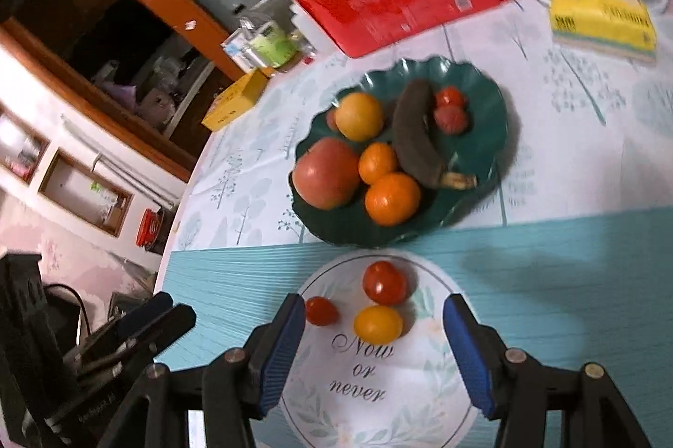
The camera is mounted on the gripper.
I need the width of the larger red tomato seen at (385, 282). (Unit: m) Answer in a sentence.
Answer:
For the larger red tomato seen at (385, 282), the width is 0.038 metres.
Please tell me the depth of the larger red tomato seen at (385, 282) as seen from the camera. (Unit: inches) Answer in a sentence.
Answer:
From the viewpoint of this photo, the larger red tomato seen at (385, 282) is 8.2 inches away.
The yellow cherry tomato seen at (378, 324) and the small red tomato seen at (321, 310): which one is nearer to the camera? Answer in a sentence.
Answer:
Of the two, the yellow cherry tomato seen at (378, 324) and the small red tomato seen at (321, 310), the one nearest the camera is the yellow cherry tomato.
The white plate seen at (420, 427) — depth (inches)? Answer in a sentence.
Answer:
The distance between the lens and the white plate seen at (420, 427) is 6.7 inches.
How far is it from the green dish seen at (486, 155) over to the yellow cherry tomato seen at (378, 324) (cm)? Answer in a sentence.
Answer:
Between the green dish seen at (486, 155) and the yellow cherry tomato seen at (378, 324), the distance is 15.6 centimetres.
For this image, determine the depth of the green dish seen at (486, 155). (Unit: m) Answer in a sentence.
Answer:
The camera sees the green dish seen at (486, 155) at a depth of 0.216 metres.
